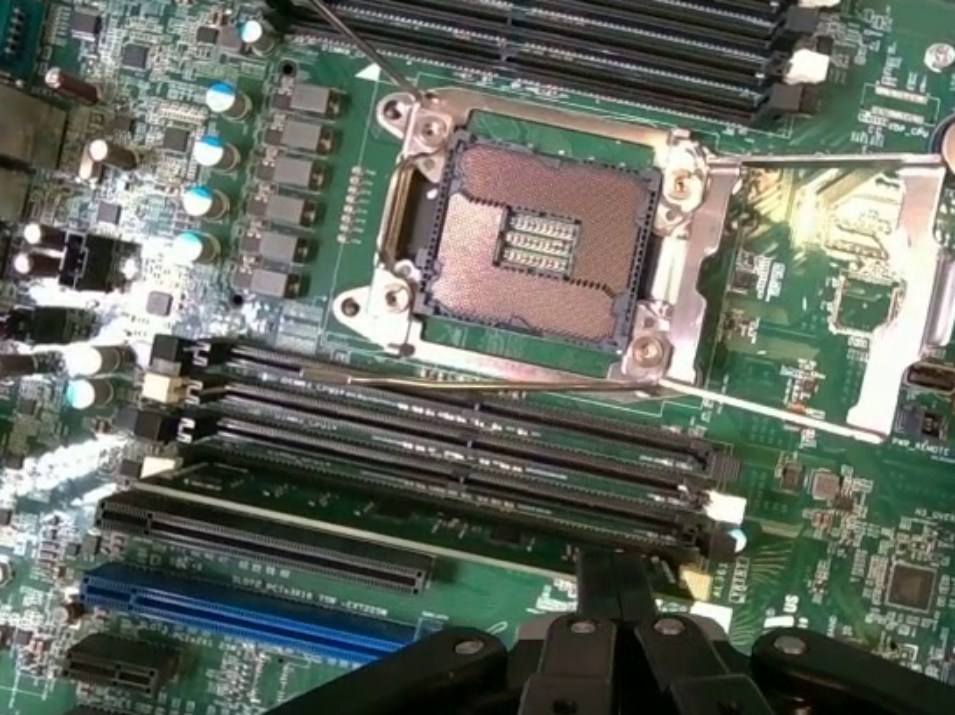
1. In normalised coordinates running from -1 at the right edge to +1 at the left edge, is the motherboard near (710, 216)'s horizontal coordinate negative or positive?
Negative.
2. Turned upside down by a half turn, would the image show the motherboard near (710, 216) in its right half?
No.
